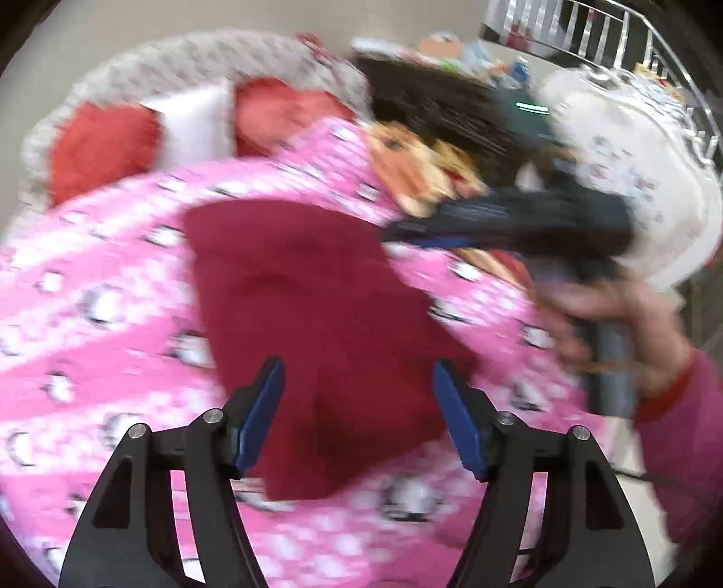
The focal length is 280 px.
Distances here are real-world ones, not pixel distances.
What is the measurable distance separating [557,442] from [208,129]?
873 mm

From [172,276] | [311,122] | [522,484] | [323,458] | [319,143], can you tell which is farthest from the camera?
[311,122]

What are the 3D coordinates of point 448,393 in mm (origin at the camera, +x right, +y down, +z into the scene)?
(34, 37, 96)

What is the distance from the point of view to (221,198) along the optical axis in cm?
30.8

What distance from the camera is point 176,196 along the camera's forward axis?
308 mm

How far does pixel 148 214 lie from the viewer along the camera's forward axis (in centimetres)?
27.7

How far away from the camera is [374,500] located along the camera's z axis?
181 millimetres

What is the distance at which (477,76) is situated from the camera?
0.837m

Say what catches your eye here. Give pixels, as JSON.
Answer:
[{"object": "pink penguin blanket", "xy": [91, 362]}, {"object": "dark red garment", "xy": [316, 326]}]

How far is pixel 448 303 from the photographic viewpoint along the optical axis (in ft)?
1.110

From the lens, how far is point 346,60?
855 millimetres

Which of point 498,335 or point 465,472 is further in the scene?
point 498,335

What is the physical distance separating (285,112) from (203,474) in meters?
0.907

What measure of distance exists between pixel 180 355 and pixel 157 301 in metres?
0.064

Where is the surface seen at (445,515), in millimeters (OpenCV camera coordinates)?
(76, 190, 178)

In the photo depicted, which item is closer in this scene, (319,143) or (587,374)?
(587,374)

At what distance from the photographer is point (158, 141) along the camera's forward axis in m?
0.475

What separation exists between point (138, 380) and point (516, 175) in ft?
3.522
